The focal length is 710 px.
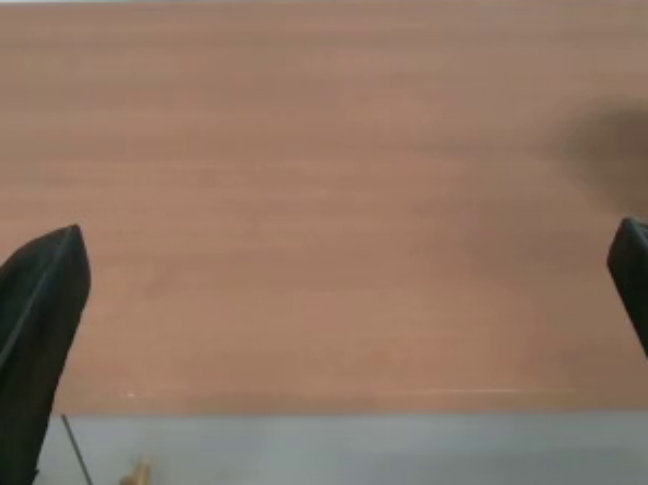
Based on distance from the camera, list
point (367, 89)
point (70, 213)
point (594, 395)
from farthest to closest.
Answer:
point (367, 89) → point (70, 213) → point (594, 395)

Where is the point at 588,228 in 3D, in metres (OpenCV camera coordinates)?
(0.181, -0.009, 0.487)

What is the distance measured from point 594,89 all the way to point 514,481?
0.375 metres

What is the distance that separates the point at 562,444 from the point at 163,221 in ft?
0.970

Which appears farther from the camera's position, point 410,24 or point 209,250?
point 410,24

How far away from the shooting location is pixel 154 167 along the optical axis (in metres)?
0.540

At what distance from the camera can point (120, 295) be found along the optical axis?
0.426 m

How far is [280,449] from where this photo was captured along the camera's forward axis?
40.4cm

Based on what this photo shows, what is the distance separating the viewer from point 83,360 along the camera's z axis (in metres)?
0.384

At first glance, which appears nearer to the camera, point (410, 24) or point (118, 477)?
point (118, 477)

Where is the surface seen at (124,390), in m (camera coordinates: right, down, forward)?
(-0.106, 0.079, 0.369)

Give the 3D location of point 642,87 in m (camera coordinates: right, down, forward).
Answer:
(0.291, -0.141, 0.656)

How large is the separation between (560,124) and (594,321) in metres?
0.236

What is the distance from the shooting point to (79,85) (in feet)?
2.120

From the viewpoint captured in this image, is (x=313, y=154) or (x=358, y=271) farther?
(x=313, y=154)

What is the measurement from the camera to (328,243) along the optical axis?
1.541 ft

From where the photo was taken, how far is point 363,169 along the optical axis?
541mm

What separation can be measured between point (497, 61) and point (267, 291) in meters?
0.388

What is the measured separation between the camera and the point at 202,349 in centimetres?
39.4

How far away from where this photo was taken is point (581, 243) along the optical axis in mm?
475

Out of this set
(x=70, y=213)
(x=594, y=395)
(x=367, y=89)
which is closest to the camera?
(x=594, y=395)

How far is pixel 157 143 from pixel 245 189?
9.9 centimetres

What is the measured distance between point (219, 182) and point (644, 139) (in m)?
0.345
